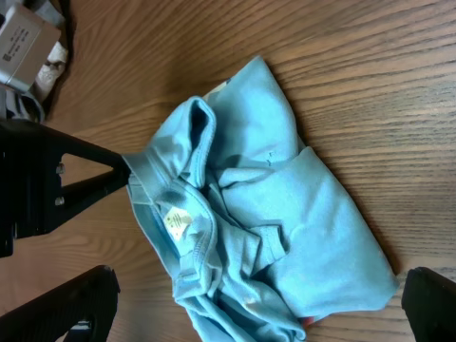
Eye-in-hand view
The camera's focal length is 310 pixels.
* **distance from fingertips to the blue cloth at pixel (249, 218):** 14.2 centimeters
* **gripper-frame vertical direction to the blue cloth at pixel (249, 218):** down
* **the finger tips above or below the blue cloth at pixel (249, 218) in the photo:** below
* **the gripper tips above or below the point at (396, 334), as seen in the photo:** above
